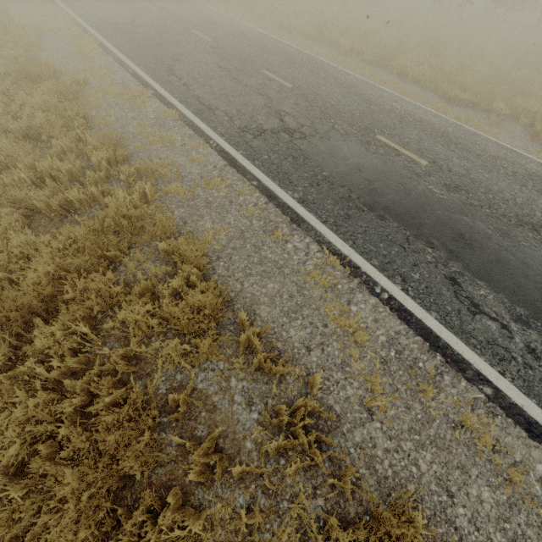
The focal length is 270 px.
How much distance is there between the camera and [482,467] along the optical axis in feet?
9.70

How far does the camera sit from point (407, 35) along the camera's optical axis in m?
15.9

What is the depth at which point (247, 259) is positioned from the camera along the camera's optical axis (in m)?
4.41

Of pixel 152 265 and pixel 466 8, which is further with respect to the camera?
pixel 466 8

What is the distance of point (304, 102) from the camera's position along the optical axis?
7.93m

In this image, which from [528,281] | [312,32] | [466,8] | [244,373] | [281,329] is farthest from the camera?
[466,8]

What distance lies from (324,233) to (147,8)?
15989 millimetres

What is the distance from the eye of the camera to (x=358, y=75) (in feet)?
34.1

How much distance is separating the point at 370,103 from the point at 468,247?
6.08 m

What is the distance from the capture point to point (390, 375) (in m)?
3.48

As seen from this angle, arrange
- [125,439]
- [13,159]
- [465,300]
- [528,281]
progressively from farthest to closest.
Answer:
[13,159] → [528,281] → [465,300] → [125,439]

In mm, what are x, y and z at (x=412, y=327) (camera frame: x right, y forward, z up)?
(2027, 3873, -805)

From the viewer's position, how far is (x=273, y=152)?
6145 mm

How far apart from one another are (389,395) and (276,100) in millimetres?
7973

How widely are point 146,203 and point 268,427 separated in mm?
4222

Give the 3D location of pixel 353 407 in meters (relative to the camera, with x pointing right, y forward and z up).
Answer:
(0.97, 3.19, -1.61)

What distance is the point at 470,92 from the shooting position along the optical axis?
34.9 ft

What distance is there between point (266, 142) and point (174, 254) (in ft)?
12.4

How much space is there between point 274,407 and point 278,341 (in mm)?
819

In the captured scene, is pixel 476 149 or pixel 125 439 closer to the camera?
pixel 125 439

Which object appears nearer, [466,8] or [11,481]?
[11,481]

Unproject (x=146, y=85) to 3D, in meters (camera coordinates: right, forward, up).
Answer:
(-3.63, 7.93, 5.41)

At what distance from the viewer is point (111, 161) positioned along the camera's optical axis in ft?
17.6
